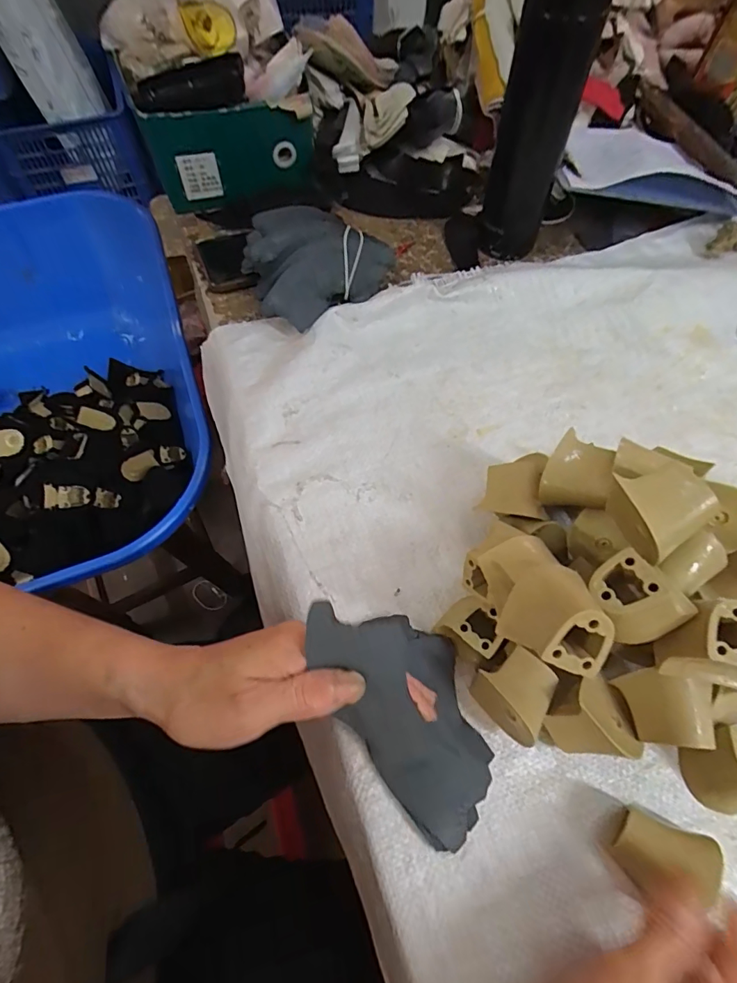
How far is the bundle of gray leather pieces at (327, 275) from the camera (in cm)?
44.8
